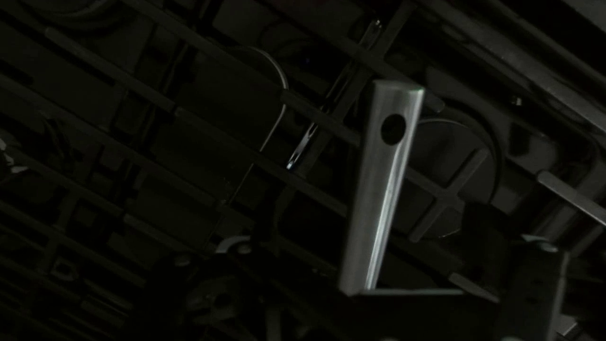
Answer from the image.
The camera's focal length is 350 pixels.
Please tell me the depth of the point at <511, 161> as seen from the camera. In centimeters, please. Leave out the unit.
31
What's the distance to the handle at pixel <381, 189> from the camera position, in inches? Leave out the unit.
6
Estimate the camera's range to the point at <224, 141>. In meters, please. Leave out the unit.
0.25
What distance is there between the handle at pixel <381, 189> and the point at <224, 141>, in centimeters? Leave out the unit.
13
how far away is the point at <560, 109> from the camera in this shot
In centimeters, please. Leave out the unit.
29
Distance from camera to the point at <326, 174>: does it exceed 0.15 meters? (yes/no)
yes
